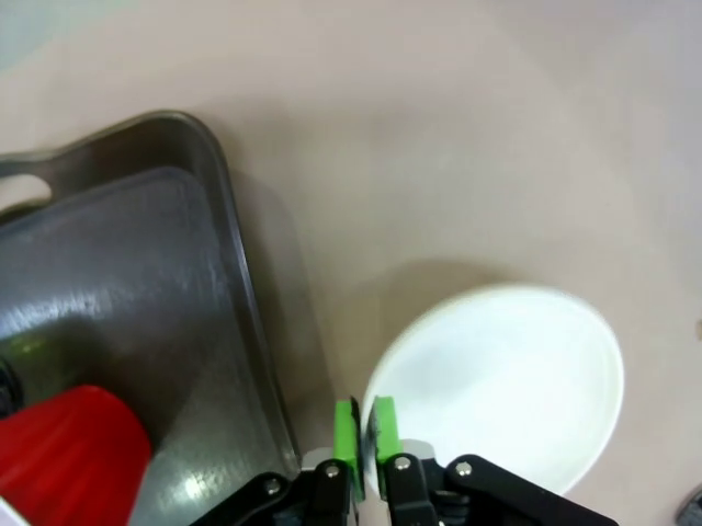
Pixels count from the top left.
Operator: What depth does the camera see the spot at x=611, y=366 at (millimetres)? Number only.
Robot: 125
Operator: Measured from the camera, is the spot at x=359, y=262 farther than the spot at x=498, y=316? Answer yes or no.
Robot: yes
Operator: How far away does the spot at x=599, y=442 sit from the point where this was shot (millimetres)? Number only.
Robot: 127
